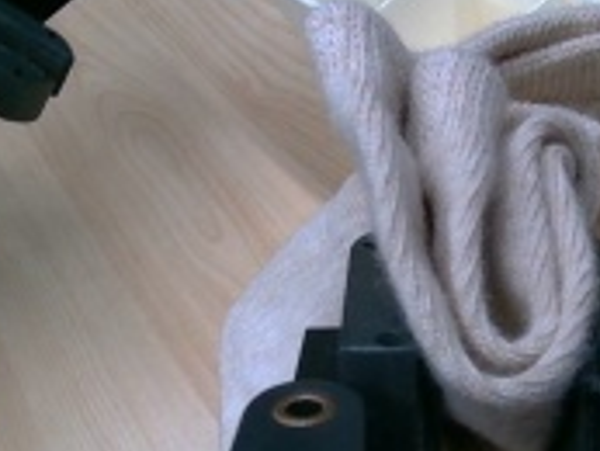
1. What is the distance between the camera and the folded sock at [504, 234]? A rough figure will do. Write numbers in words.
eight centimetres
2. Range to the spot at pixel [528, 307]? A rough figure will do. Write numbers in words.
eight centimetres
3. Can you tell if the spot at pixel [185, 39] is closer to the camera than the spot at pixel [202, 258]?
nope
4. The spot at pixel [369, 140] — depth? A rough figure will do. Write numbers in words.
eight centimetres
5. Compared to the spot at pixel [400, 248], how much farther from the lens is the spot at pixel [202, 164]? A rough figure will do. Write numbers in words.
twenty-nine centimetres
